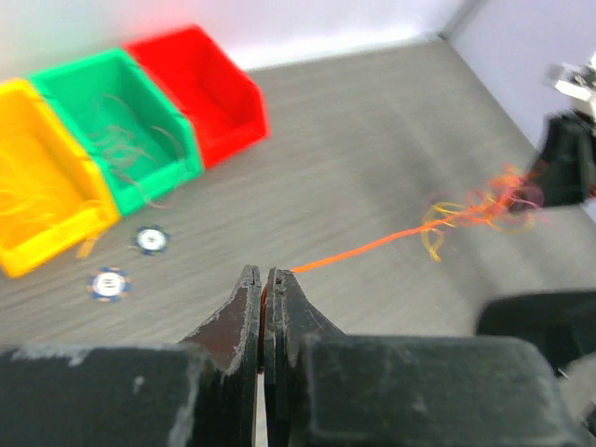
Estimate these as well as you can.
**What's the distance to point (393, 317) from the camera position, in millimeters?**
556 mm

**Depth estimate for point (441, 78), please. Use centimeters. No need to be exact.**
86 cm

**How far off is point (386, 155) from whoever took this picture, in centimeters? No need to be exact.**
70 cm

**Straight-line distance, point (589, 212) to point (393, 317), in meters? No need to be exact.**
0.59 m

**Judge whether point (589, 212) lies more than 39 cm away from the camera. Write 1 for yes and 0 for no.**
1

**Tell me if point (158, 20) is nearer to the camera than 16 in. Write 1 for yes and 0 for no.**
0

